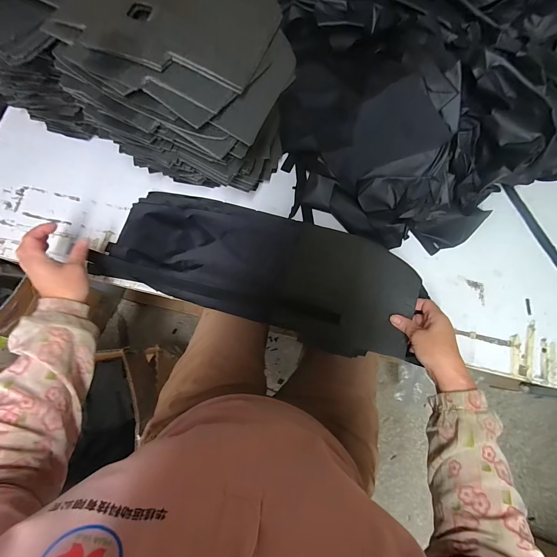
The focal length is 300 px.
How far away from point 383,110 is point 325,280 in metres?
0.29

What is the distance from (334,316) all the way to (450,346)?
16.6 cm

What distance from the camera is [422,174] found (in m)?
0.50

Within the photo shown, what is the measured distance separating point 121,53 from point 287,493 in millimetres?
444

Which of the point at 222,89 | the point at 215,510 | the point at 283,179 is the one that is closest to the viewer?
the point at 215,510

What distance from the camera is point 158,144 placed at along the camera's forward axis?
0.37 metres

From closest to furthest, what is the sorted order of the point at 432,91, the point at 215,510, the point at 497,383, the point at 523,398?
1. the point at 215,510
2. the point at 432,91
3. the point at 497,383
4. the point at 523,398

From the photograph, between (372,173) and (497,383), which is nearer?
(372,173)

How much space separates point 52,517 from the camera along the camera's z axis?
0.671 feet

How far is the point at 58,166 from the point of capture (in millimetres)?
590

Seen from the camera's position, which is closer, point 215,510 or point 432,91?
point 215,510

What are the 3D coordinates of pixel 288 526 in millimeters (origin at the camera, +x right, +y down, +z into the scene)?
(7, 186, 224)

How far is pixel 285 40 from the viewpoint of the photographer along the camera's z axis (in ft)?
1.15

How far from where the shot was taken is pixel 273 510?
23.5cm

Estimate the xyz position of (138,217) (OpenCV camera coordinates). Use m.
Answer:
(-0.262, -0.115, 0.560)

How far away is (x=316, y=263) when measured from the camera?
0.52 m

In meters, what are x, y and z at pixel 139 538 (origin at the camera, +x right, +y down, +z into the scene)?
(-0.095, 0.176, 0.202)

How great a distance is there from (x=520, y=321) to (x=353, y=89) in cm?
48.2

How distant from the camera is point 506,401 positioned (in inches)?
47.23

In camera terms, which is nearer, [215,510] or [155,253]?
[215,510]

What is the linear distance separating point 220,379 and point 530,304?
56.2cm

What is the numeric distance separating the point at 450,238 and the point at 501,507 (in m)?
0.39

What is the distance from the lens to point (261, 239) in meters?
0.55
